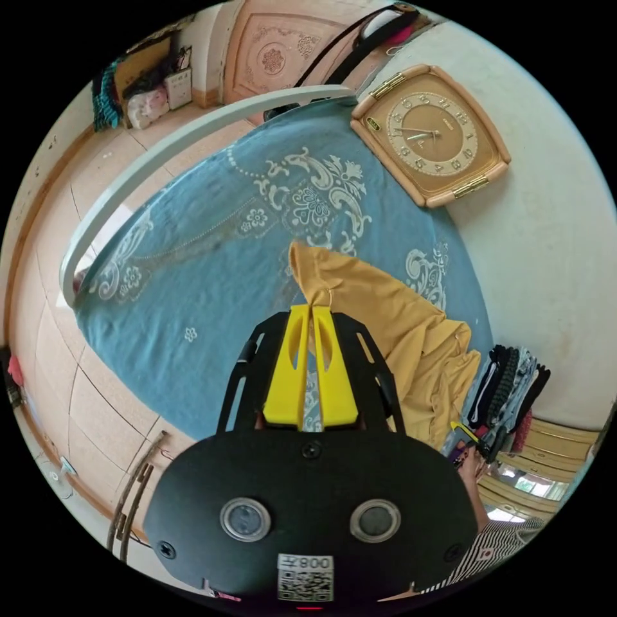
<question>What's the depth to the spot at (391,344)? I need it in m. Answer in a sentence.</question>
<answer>That's 0.442m.</answer>
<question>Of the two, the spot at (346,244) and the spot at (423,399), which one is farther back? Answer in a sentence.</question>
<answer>The spot at (423,399) sits farther back.</answer>
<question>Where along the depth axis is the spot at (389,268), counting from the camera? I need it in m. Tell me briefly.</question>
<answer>Depth: 0.437m.</answer>
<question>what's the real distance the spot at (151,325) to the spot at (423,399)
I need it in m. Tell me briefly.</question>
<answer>Close to 0.783m.</answer>
